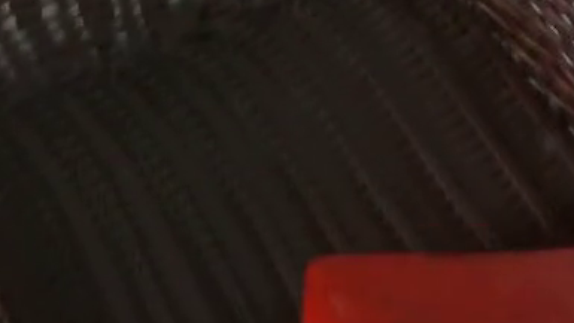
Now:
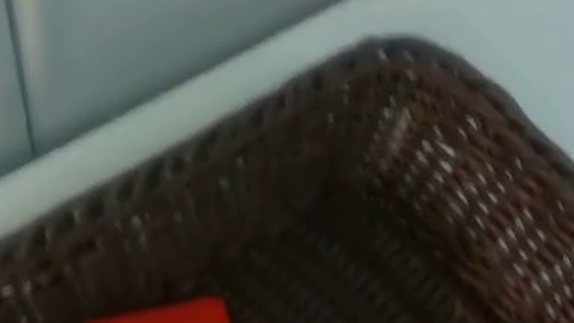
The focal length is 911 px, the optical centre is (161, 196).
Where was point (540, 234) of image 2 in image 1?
out of view
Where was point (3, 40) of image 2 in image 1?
out of view
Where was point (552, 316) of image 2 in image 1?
out of view
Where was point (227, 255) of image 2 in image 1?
out of view
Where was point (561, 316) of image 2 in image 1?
out of view
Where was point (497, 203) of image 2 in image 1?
out of view
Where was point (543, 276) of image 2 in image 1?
out of view
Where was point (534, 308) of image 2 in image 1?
out of view
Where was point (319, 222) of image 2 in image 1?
out of view
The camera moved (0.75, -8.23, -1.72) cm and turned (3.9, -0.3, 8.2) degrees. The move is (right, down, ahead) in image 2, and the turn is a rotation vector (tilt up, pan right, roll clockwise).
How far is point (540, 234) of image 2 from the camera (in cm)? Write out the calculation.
Match in image 1: out of view, so can't triangulate
Depth by eye ≈ 34.7 cm
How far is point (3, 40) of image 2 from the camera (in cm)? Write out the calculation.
Match in image 1: out of view, so can't triangulate
Depth by eye ≈ 36.8 cm
